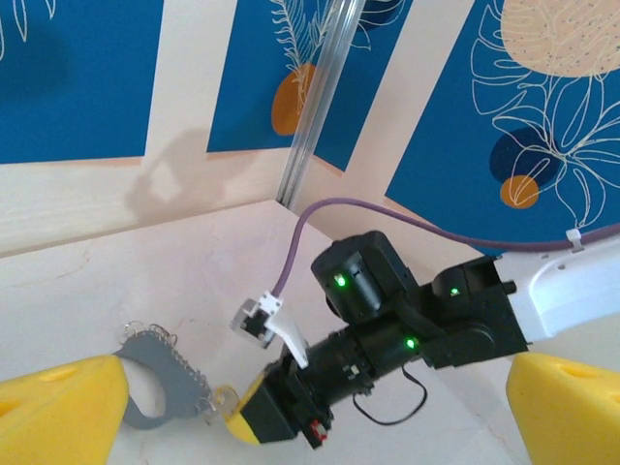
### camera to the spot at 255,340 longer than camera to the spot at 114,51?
no

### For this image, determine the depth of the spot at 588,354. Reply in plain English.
Around 65.6 centimetres.

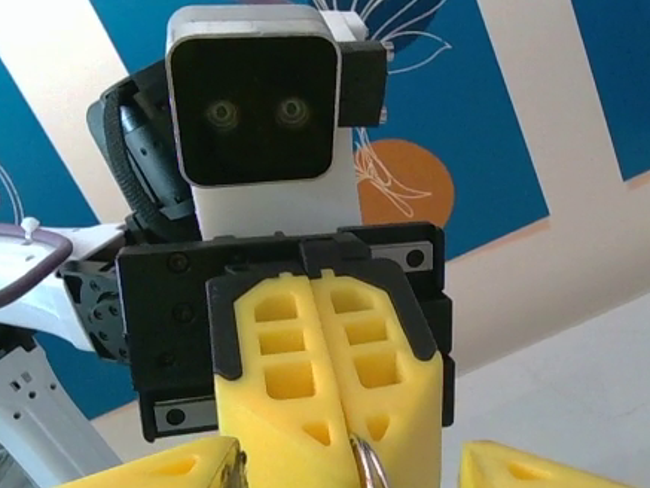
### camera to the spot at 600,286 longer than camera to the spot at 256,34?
yes

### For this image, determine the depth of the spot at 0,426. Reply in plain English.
Around 44.5 centimetres.

